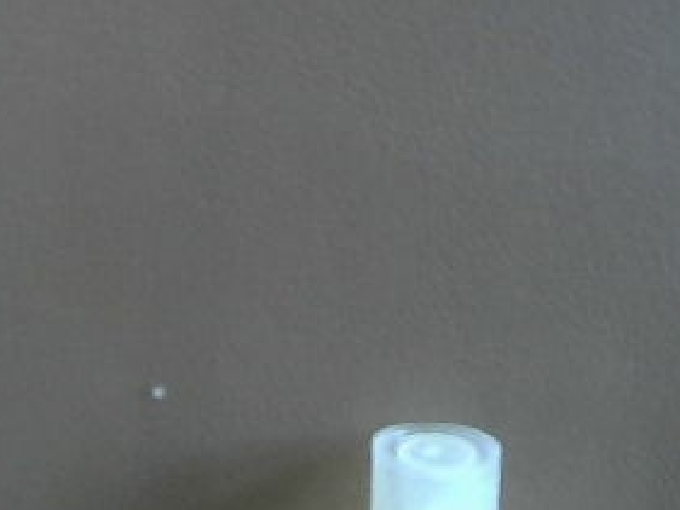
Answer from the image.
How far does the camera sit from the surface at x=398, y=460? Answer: About 14.0 cm
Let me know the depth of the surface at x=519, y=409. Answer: About 14.6 cm
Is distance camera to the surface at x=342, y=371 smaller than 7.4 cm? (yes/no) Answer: No
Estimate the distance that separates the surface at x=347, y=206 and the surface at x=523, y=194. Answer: About 2.2 cm
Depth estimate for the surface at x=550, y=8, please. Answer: About 13.4 cm
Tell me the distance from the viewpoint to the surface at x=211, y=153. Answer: About 13.7 cm
